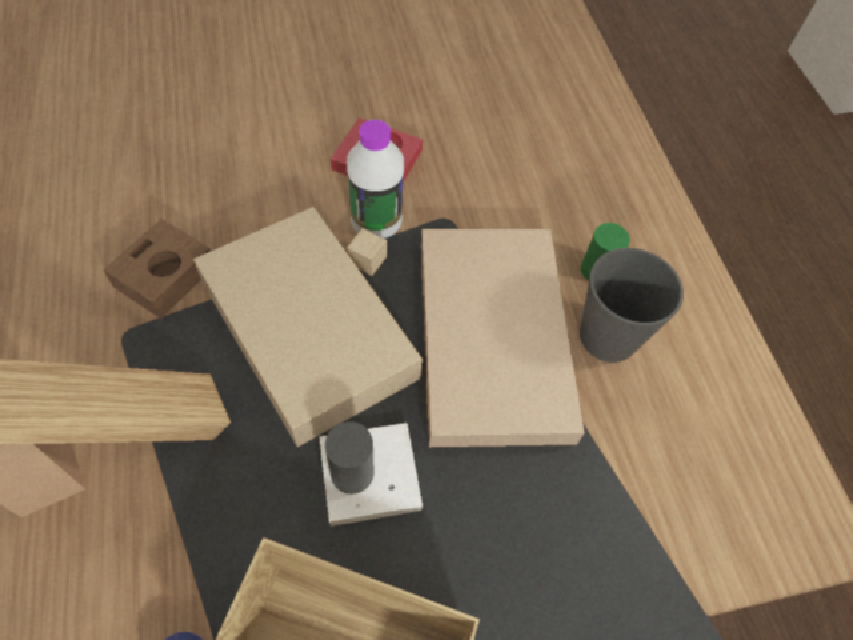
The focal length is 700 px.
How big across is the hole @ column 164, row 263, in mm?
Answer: 34
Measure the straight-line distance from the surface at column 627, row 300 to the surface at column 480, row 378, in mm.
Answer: 183
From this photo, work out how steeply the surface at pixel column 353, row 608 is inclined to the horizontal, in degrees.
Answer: 0
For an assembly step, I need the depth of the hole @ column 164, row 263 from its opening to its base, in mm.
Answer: 20
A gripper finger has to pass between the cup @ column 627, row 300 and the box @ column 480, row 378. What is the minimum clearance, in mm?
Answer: 17
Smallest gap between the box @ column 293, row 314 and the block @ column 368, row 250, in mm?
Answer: 8
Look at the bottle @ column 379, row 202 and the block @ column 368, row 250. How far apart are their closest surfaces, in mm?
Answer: 11
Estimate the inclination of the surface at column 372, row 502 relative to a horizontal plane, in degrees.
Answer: 0
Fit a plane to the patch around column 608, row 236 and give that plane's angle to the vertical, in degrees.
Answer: 90
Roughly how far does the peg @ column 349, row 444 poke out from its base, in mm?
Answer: 69
